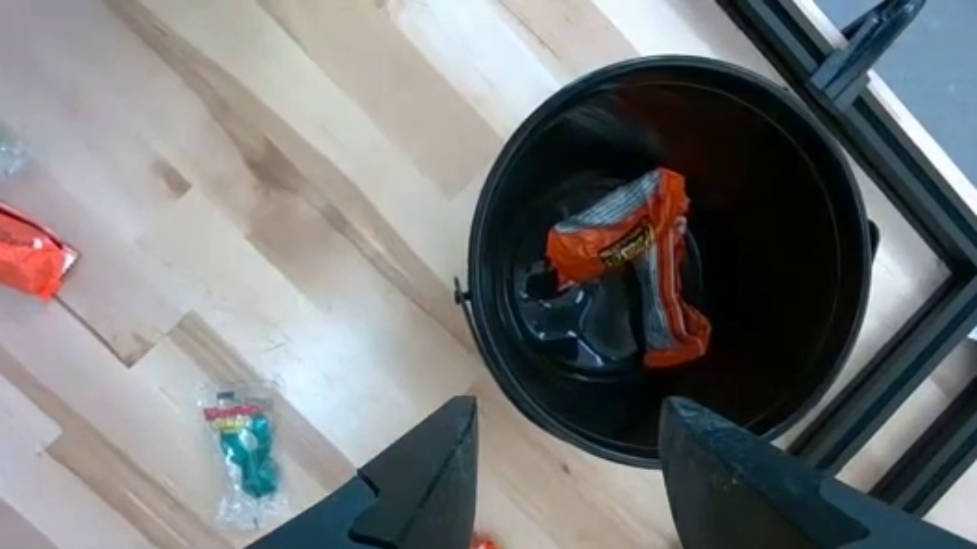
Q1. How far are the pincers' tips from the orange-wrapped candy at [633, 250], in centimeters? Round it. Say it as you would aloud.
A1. twenty centimetres

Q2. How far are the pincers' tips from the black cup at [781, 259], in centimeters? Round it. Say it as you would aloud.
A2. nineteen centimetres

